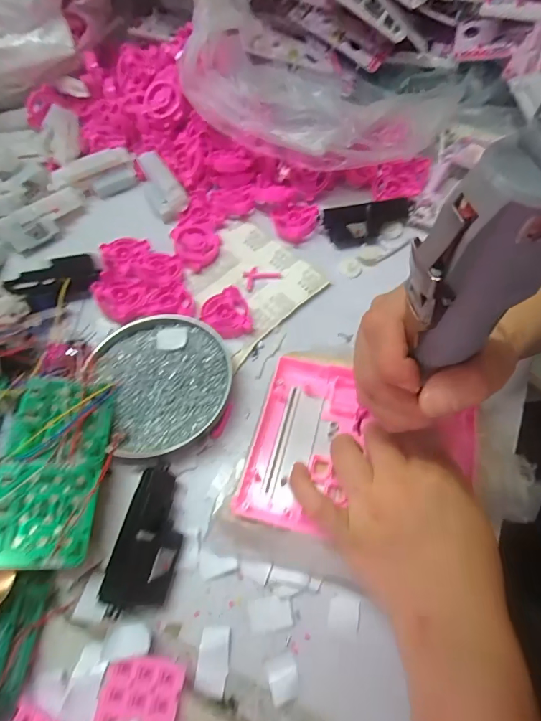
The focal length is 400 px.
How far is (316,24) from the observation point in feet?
1.87

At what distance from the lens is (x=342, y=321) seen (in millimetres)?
405

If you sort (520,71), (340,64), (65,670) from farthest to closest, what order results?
(340,64) → (520,71) → (65,670)

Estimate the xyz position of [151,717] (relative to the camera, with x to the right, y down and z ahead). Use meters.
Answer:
(-0.073, 0.221, 0.250)

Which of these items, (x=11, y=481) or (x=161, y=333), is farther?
(x=161, y=333)

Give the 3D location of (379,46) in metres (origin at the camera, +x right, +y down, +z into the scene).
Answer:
(0.157, -0.450, 0.582)

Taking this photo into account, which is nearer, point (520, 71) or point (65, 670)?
point (65, 670)

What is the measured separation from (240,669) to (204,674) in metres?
0.02

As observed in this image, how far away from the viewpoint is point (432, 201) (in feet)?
1.49

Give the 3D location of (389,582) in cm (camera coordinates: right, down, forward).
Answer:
(6.6, 12.3, 22.0)

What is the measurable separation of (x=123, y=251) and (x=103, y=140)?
180 mm

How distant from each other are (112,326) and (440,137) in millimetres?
462

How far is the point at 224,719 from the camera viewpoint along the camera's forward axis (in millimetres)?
257

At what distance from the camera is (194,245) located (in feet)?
1.47

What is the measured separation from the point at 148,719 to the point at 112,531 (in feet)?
0.41

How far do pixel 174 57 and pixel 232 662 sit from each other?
0.66 m

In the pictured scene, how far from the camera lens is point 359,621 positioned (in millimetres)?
281

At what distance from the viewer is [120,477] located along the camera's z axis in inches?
13.60

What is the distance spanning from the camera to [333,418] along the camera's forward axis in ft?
1.07

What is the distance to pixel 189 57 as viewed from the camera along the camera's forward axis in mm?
474

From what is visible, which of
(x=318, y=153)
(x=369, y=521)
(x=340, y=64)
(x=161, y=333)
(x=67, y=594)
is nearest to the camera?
(x=369, y=521)

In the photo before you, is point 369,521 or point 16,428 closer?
point 369,521

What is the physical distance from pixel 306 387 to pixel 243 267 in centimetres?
17.7
